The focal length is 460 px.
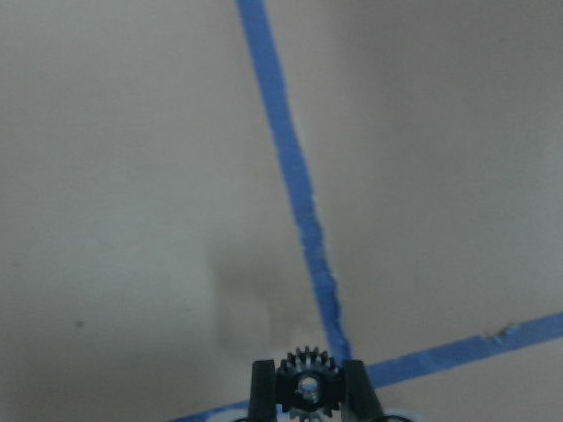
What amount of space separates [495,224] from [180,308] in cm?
12.5

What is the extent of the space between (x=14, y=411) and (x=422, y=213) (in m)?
0.173

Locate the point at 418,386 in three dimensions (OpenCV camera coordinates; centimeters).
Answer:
(5.4, 6.9, 18.3)

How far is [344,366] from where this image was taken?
147mm

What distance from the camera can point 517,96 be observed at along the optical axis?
17.9 centimetres

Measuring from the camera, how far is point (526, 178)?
181 millimetres

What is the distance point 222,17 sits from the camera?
16.9 cm

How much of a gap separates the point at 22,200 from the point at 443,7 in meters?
0.171

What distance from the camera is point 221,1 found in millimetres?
169

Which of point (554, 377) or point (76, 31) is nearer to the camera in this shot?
point (76, 31)

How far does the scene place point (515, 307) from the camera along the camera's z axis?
0.603 feet

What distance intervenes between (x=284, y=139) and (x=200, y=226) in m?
0.045

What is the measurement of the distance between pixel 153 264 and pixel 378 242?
0.281 feet

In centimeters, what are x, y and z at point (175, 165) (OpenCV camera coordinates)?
(-3.9, -1.7, 17.1)

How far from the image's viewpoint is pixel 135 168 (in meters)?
0.170

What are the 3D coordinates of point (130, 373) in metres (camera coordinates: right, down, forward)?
(-0.058, 0.062, 0.175)

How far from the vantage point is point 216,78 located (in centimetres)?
17.0

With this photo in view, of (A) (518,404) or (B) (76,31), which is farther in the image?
(A) (518,404)

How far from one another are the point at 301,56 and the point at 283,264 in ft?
0.254

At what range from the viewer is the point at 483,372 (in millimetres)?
185
